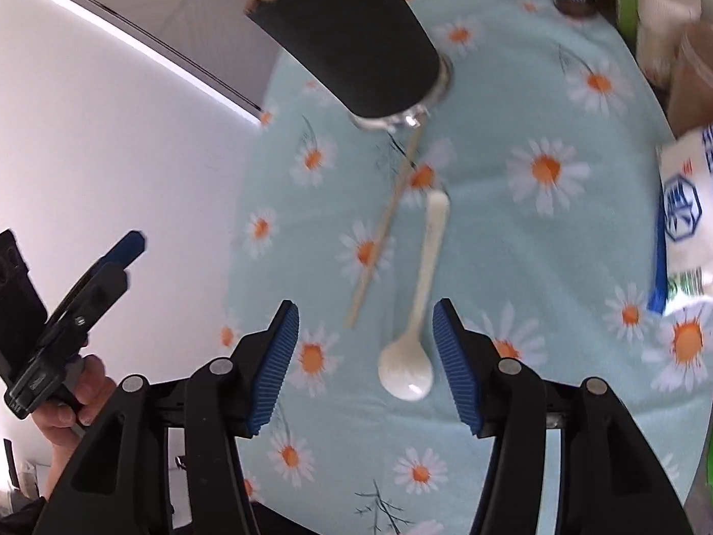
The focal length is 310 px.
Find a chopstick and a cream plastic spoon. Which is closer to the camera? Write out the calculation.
Chopstick: pixel (379, 238), depth: about 25.5 cm
Cream plastic spoon: pixel (405, 367), depth: about 19.7 cm
Comparison: 19.7 < 25.5
Closer: cream plastic spoon
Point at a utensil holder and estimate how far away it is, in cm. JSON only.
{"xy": [345, 22], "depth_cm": 18.1}
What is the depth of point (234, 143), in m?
1.63
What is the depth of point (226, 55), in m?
1.25
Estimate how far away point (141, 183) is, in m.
1.15
